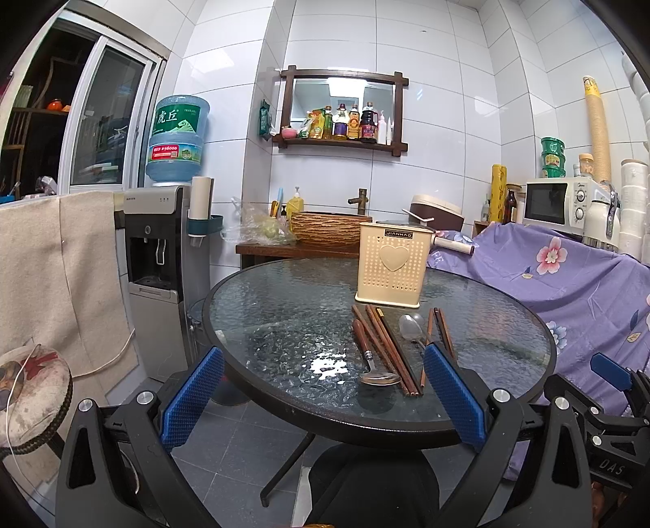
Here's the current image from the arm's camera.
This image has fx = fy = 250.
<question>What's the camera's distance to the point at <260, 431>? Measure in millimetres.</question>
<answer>846</answer>
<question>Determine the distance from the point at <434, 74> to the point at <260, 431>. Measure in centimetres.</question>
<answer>218.7</answer>
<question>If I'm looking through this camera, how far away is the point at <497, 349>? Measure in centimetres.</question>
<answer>31.9</answer>
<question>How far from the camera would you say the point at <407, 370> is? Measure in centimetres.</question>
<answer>27.4</answer>
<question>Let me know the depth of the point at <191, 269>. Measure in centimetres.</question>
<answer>95.5</answer>
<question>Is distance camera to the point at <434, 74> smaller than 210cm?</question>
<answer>yep</answer>
